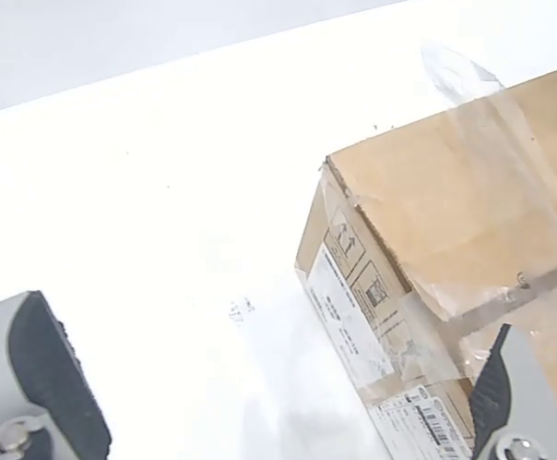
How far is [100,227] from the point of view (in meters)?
0.407

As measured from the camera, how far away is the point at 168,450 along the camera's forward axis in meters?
0.327

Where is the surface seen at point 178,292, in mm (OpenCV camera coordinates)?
(-89, 55, 387)

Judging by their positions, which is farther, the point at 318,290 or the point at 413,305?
the point at 318,290

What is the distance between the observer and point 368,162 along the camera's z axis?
0.263m

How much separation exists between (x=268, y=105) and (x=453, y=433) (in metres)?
0.368

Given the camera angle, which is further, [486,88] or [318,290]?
[318,290]

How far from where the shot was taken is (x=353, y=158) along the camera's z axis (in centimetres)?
26.3

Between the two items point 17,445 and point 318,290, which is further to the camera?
point 318,290

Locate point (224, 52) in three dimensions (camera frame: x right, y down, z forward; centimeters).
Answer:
(-5.8, -18.9, 50.9)

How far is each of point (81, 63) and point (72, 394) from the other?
137.8cm

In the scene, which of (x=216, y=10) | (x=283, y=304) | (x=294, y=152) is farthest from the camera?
(x=216, y=10)

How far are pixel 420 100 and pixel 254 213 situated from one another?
9.24 inches

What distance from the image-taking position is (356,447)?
0.343 m

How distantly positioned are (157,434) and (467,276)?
0.262m

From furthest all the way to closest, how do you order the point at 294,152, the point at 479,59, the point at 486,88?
the point at 479,59 → the point at 294,152 → the point at 486,88

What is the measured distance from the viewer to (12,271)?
0.379 m

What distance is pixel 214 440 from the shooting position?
33.4 cm

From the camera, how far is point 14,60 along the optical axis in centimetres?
126.5

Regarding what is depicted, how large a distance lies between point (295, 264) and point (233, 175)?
11.4 cm

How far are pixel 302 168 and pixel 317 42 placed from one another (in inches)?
6.48

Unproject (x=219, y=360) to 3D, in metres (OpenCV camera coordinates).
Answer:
(-0.050, 0.110, 0.364)

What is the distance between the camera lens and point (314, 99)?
497 millimetres
